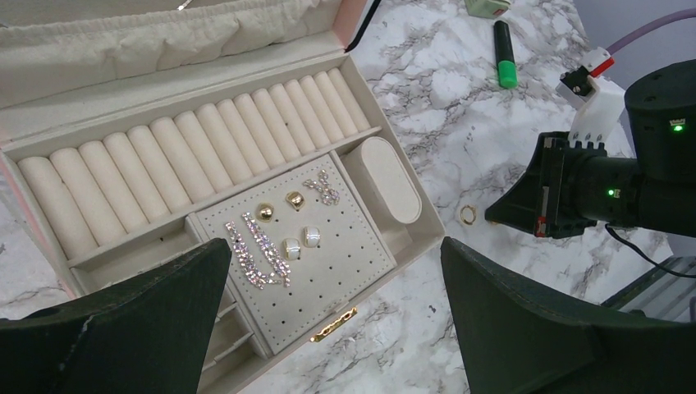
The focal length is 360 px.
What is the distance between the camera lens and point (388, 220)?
0.27 metres

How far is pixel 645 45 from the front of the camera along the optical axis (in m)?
0.60

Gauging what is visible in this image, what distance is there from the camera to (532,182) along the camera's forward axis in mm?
351

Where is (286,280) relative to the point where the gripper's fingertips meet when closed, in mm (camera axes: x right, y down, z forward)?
(-34, 31, 72)

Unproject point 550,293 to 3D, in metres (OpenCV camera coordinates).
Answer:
(0.049, 0.023, 0.088)

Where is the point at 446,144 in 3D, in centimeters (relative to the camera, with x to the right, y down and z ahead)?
(11.2, -6.7, 42.0)

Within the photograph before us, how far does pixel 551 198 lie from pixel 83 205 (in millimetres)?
352

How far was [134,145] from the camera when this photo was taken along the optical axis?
210 millimetres

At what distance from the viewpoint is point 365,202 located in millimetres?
270

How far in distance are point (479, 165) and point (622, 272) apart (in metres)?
0.30

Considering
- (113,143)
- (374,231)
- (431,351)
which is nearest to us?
(113,143)

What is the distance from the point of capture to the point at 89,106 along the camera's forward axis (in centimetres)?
19.2

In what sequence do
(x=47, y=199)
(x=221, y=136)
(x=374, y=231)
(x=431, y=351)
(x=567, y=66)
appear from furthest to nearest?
1. (x=567, y=66)
2. (x=431, y=351)
3. (x=374, y=231)
4. (x=221, y=136)
5. (x=47, y=199)

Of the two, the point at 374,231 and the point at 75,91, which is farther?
the point at 374,231

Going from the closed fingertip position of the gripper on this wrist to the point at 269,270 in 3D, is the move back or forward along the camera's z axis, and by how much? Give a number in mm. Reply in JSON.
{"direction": "forward", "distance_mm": 70}

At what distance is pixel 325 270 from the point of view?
235 mm

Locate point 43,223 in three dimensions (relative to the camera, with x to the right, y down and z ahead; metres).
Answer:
(-0.151, 0.011, 0.173)

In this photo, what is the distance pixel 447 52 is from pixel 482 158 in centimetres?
14.6

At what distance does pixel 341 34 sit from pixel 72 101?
0.18 meters

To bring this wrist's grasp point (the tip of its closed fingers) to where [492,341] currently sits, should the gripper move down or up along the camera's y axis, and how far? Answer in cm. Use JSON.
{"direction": "down", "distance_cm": 1.9}

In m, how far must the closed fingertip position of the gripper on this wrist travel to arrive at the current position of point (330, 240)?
0.10

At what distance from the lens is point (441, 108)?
42.9 cm

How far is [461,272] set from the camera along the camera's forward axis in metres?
0.12

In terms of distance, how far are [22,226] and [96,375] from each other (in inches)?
9.12

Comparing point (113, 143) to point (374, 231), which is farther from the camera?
point (374, 231)

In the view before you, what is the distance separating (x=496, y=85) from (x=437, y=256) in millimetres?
268

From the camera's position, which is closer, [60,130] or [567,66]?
[60,130]
